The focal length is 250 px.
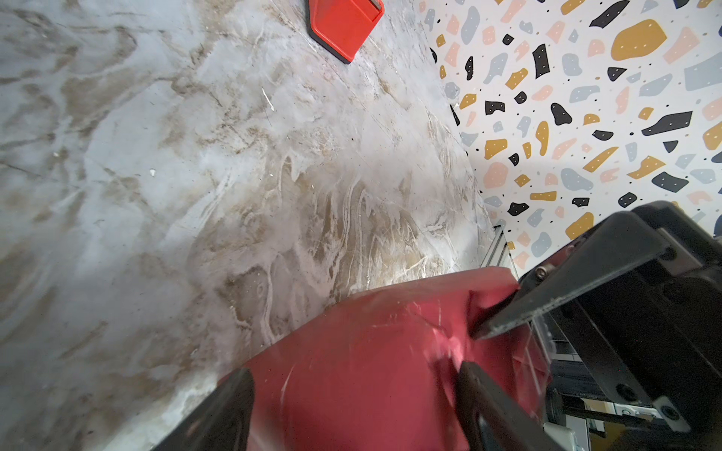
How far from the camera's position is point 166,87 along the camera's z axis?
16.1cm

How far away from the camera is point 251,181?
7.42 inches

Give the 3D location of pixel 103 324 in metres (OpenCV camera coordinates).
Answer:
(-0.120, 0.038, 0.120)

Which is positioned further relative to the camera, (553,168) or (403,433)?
(553,168)

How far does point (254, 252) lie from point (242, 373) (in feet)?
0.334

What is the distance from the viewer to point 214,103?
181 millimetres

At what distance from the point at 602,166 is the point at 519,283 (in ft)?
1.927

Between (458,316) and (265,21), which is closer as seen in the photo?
(458,316)

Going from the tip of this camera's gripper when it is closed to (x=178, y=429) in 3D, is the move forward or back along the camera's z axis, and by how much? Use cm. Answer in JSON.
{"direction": "back", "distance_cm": 2.9}

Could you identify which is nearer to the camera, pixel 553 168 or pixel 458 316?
pixel 458 316

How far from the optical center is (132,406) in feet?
0.397

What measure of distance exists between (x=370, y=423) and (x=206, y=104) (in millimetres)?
204

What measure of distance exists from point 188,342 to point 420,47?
602 mm

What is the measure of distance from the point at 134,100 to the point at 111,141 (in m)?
0.029

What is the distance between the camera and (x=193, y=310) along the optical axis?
146 millimetres

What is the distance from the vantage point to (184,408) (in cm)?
13.4

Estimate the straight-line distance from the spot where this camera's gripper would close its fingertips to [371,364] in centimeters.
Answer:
1.3

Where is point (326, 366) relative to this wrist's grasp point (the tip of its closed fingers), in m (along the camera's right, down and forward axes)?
(-0.010, -0.005, 0.003)

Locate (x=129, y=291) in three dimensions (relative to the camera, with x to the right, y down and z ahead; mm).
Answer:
(-116, 25, 128)

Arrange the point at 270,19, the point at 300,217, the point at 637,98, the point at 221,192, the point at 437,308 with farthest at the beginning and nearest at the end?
the point at 637,98
the point at 270,19
the point at 300,217
the point at 221,192
the point at 437,308

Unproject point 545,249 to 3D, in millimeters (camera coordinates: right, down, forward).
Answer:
(470, 27, 623)

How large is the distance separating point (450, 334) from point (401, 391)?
0.092 feet

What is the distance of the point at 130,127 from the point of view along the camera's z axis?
14.3cm

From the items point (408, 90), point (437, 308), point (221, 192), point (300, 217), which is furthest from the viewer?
point (408, 90)

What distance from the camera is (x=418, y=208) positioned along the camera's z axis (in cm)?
36.3

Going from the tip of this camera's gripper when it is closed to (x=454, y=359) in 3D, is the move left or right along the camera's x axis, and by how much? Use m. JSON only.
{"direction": "right", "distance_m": 0.036}

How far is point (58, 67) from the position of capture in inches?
5.02
